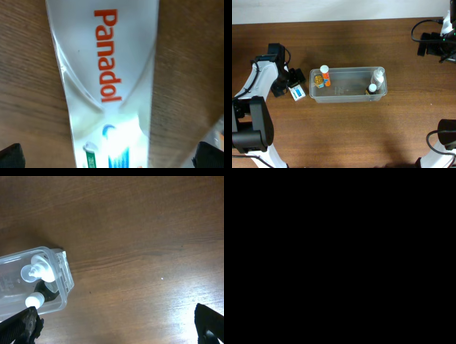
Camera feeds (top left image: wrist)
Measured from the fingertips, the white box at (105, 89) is 3 cm away.
